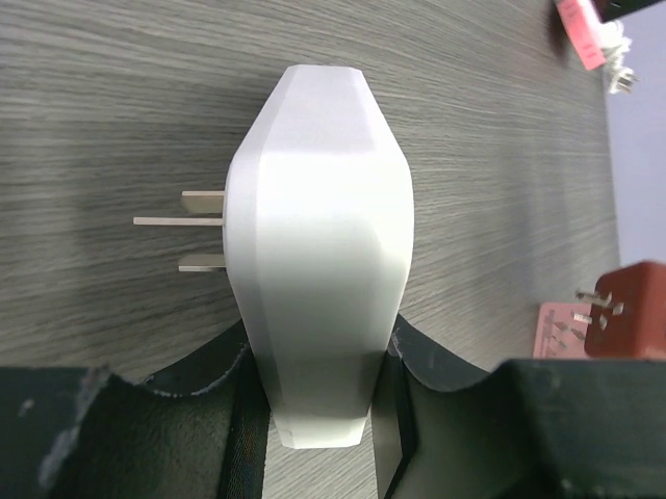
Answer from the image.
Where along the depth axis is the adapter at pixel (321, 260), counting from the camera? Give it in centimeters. 7.0 cm
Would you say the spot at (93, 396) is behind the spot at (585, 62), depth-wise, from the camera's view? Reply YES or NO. NO
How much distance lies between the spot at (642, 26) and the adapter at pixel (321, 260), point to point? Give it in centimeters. 68.0 cm
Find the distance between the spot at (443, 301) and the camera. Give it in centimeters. 25.8 cm
